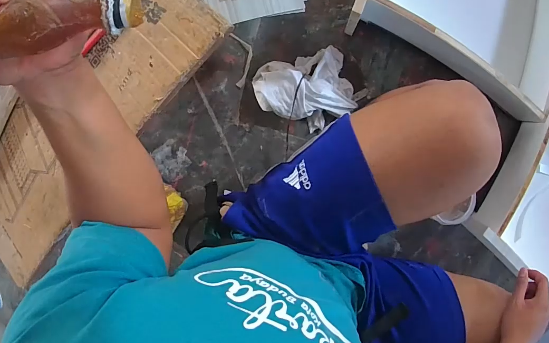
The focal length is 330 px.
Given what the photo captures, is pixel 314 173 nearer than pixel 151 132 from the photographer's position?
Yes

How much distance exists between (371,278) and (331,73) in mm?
440

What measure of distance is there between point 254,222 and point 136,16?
0.346 metres

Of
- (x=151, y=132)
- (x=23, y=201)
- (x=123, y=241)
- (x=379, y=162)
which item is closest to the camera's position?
(x=123, y=241)

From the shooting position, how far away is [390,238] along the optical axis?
30.19 inches

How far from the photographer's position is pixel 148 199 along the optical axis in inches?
13.11

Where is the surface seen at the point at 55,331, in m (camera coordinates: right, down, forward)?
(-0.136, 0.104, 0.154)

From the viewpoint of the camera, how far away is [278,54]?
734mm

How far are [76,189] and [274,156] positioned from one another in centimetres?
54.1

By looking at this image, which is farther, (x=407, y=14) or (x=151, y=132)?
(x=151, y=132)

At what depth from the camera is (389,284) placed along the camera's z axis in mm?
502

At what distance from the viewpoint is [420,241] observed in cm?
74.2

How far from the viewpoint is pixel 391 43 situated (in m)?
0.706

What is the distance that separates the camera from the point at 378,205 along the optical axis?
0.361 metres

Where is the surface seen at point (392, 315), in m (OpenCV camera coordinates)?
(0.199, 0.222, 0.463)

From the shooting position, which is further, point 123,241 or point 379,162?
point 379,162

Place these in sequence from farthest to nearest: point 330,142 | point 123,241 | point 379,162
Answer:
point 330,142
point 379,162
point 123,241

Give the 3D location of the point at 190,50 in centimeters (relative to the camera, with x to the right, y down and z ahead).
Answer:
(-10.1, -15.5, 38.3)

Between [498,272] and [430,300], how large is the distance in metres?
0.428

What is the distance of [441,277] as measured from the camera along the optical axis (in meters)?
0.474

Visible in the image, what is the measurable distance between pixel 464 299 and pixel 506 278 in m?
0.422

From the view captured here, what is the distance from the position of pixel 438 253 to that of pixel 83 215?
0.781 m

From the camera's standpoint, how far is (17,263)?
518mm
